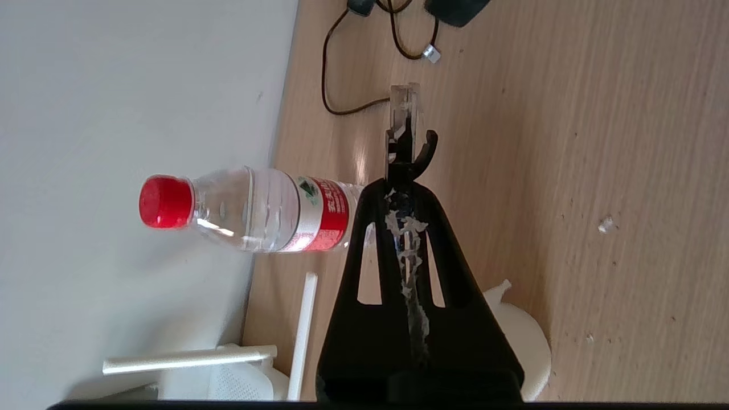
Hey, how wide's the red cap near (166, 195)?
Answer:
1.2 in
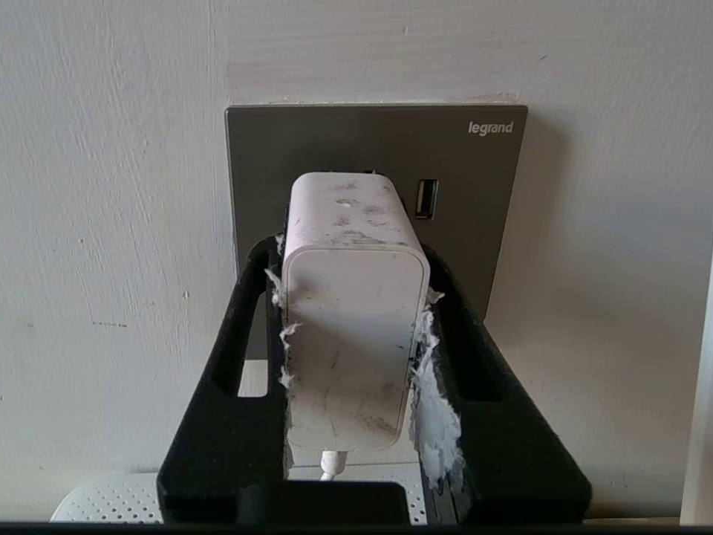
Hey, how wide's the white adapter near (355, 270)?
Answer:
1.1 in
